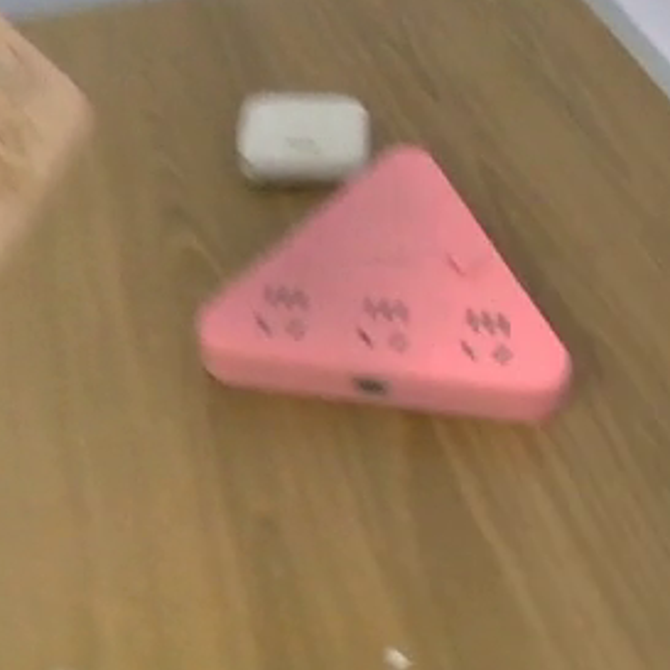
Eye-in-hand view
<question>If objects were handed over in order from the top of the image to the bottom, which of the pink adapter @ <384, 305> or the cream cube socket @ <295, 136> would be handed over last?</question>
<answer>the pink adapter</answer>
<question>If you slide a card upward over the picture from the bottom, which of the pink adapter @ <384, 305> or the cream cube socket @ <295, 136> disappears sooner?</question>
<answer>the pink adapter</answer>
